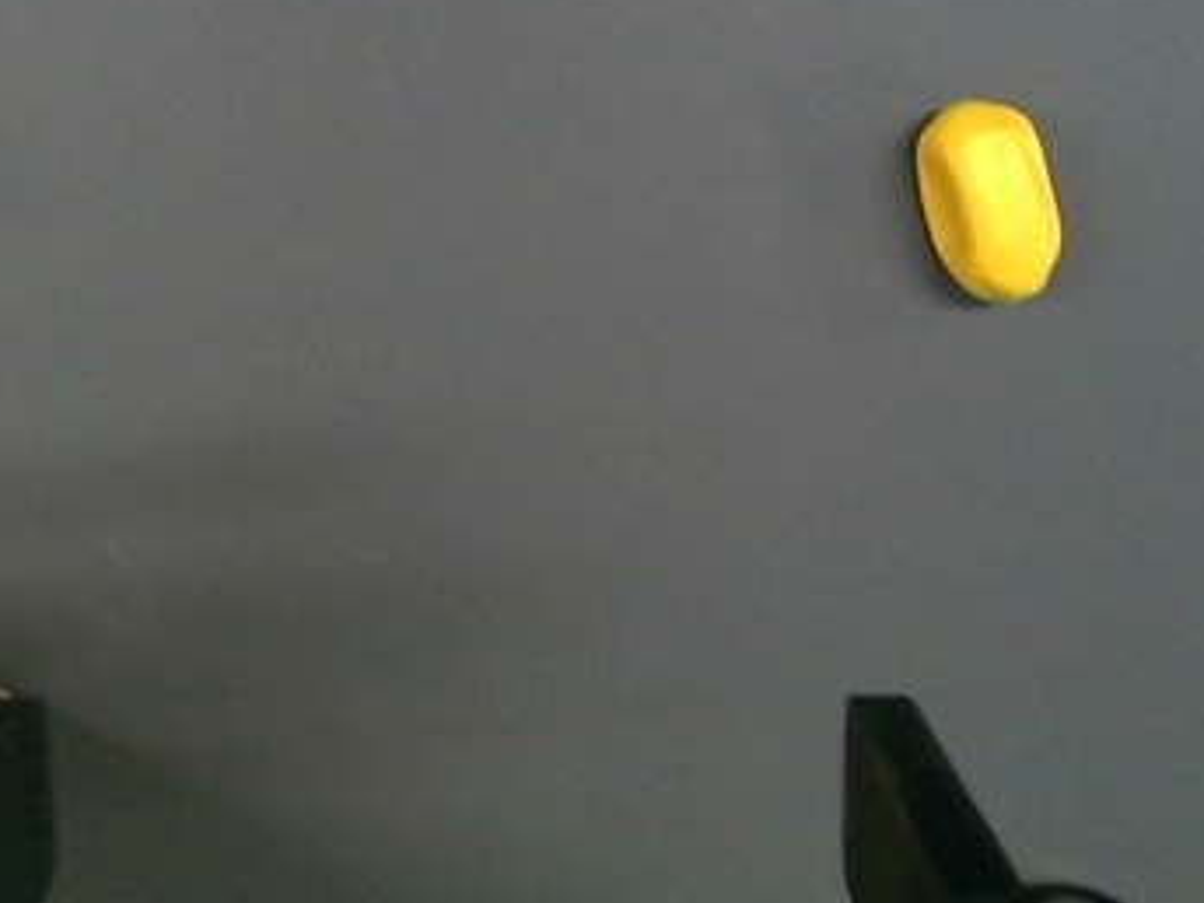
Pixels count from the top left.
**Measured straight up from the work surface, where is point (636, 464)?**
0.000 metres

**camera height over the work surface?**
0.552 metres

